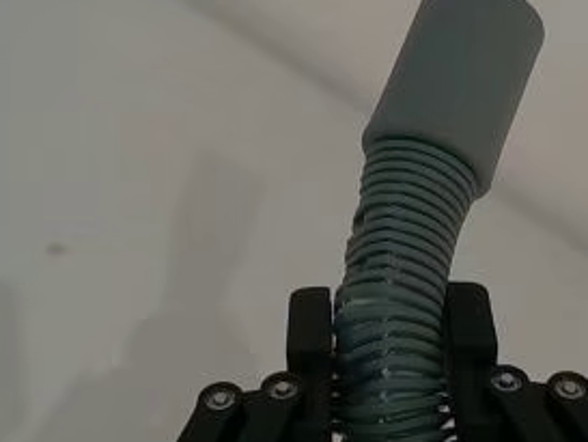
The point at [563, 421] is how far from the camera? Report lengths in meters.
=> 0.143 meters.
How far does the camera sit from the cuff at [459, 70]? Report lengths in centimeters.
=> 16.8 centimeters.
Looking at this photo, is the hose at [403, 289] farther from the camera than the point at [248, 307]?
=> Nope.
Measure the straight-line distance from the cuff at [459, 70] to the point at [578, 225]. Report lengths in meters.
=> 0.248 meters.
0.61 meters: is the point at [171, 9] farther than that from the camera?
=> Nope.
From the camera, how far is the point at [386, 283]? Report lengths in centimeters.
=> 15.8 centimeters.
